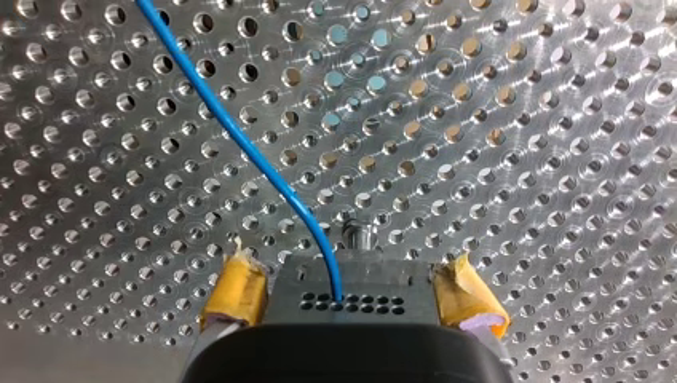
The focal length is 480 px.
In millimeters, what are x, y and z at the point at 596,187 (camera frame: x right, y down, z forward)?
(129, -9, 243)

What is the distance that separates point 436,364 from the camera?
8.3cm

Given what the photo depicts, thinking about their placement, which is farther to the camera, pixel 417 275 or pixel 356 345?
pixel 417 275

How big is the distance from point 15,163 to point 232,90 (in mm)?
124

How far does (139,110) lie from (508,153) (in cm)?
18.3

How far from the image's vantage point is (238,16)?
0.22 metres

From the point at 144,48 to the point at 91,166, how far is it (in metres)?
0.07

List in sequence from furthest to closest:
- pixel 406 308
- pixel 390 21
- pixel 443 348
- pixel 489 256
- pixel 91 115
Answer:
pixel 489 256 → pixel 91 115 → pixel 390 21 → pixel 406 308 → pixel 443 348

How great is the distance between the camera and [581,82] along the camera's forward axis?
0.22m

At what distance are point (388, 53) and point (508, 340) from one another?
0.18m

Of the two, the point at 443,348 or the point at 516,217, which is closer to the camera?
the point at 443,348

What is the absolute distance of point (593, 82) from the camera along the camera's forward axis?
221mm

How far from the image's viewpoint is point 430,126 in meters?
0.23

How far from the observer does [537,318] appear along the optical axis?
28.1 centimetres

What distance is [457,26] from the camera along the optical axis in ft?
0.70

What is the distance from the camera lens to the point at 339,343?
8.5 cm

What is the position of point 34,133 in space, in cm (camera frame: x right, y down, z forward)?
(-15.6, -3.6, 24.5)

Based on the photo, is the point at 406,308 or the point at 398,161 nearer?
the point at 406,308

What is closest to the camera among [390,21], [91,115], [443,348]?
[443,348]

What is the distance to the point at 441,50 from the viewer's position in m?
0.22

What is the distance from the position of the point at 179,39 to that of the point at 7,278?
18.6cm

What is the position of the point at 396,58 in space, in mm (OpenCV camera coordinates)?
(26, -67, 220)

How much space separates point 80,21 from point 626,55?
247mm
